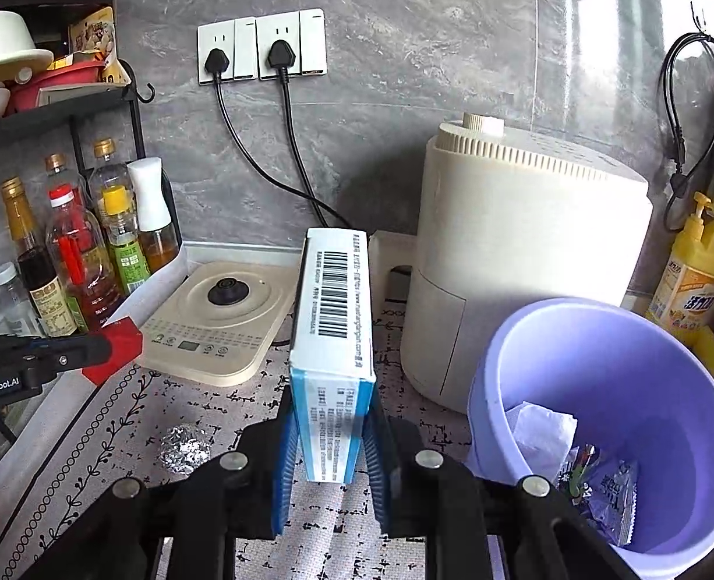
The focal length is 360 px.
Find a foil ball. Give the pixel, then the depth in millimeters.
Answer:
(184, 446), 285 millimeters

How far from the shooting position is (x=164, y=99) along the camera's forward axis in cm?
41.3

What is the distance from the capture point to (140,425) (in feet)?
0.985

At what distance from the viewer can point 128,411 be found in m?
0.312

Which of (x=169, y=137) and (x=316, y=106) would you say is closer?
(x=316, y=106)

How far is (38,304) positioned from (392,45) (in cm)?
56.3

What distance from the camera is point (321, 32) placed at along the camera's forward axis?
0.347 m

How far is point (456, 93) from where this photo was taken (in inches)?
14.76

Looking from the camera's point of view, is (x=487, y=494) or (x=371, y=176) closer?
(x=487, y=494)

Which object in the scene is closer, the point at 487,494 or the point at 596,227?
the point at 487,494

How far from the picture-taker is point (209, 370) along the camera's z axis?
33.9 cm

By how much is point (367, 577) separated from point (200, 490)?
0.730ft

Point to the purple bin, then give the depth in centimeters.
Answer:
(618, 402), 22.0 centimeters

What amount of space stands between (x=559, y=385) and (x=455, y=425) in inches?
4.75

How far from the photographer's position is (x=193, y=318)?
1.346 feet

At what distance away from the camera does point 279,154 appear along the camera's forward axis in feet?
1.468

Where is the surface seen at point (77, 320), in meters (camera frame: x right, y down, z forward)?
(-0.379, 0.039, 0.378)

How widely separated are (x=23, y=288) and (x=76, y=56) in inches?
12.62

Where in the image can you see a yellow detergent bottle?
(693,275)

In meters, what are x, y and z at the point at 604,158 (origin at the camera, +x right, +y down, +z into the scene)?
(0.235, -0.124, 0.262)

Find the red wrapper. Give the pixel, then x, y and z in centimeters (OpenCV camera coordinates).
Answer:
(120, 350), at (-13.7, 3.5, 17.4)
